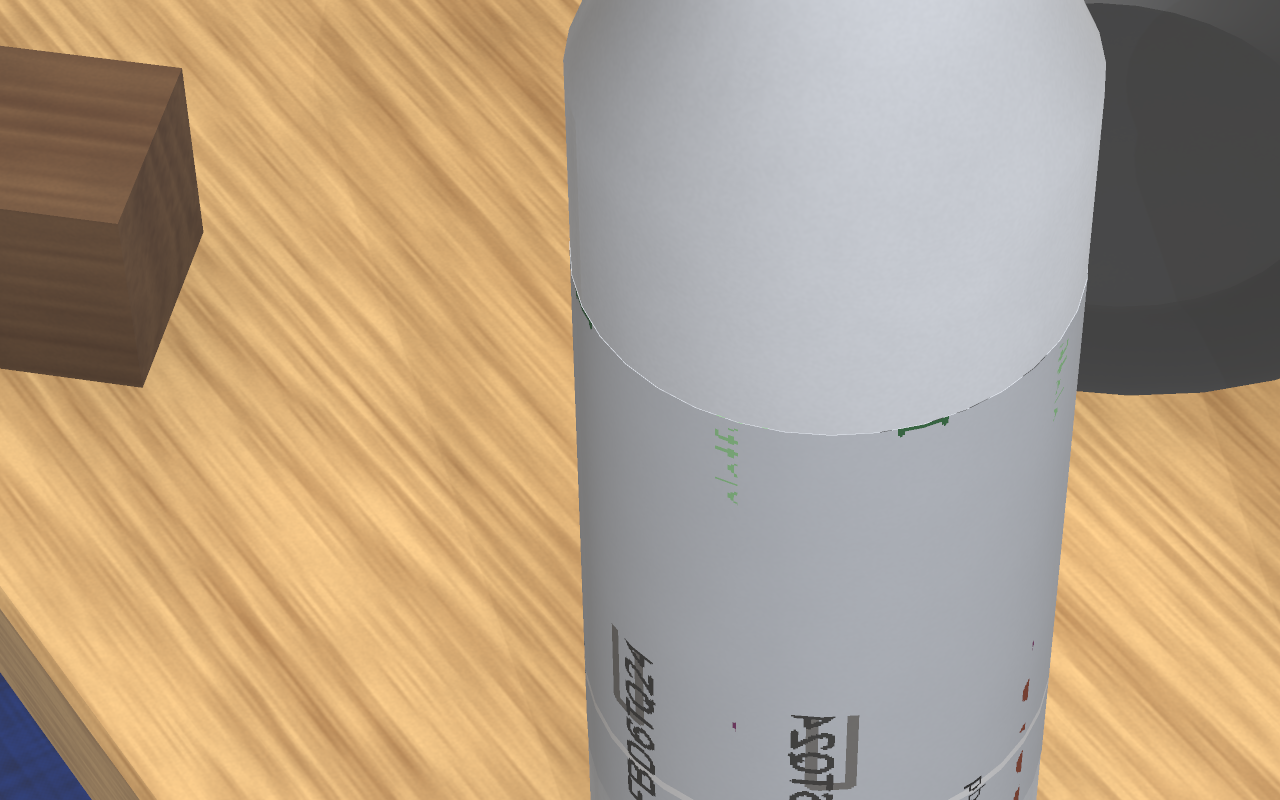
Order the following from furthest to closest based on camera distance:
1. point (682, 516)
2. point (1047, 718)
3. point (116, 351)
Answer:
point (116, 351), point (1047, 718), point (682, 516)

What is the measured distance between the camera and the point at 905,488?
561mm

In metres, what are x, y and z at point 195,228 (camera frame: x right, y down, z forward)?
(-0.089, -0.034, 0.790)

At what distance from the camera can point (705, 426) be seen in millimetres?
557

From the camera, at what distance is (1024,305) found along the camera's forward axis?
0.547 m

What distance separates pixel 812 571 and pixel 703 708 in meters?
0.041

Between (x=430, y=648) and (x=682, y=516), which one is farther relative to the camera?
(x=430, y=648)

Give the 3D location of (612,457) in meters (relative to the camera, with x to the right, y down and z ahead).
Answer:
(-0.004, 0.008, 0.580)

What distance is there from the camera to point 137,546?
739 mm

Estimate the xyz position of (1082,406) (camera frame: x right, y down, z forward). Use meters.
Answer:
(0.086, 0.001, 0.760)

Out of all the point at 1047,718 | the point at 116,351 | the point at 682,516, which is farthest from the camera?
the point at 116,351

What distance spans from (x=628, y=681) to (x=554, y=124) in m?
0.228

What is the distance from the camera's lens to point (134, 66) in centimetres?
76.5

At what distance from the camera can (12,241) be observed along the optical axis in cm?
74.4

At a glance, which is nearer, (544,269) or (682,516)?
(682,516)

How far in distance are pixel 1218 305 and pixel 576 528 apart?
13.5 centimetres

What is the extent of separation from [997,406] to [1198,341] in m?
0.206

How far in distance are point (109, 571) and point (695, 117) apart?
24.6 cm

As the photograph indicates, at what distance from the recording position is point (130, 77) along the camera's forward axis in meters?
0.763

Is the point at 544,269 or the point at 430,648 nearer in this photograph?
the point at 430,648

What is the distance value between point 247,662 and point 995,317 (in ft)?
0.724

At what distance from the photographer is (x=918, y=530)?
56.8cm

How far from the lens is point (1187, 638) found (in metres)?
0.720
